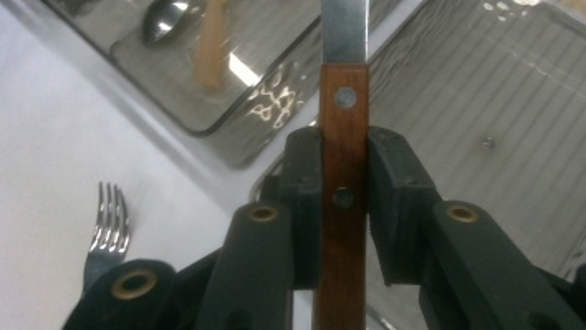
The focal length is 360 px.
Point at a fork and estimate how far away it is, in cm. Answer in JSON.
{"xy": [110, 237], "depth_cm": 23.1}
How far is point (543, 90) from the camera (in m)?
0.248
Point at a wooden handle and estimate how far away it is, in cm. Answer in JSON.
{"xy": [212, 52], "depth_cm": 25.2}
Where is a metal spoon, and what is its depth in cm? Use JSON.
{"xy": [181, 2], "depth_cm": 27.8}
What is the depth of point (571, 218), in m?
0.220
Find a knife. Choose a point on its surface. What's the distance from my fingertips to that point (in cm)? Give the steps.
Where the fingertips would meet: at (339, 152), depth ~ 11.2 cm
Knife: at (338, 297), depth ~ 8.7 cm
Forward = object depth - fingertip depth = 8.7 - 11.2 = -2.5 cm
Right of the fingertips ~ -0.2 cm
Down from the fingertips ~ 3.4 cm
Total distance = sqrt(forward**2 + right**2 + down**2) = sqrt((-2.5)**2 + (-0.2)**2 + 3.4**2) = 4.2 cm
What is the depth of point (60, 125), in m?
0.262
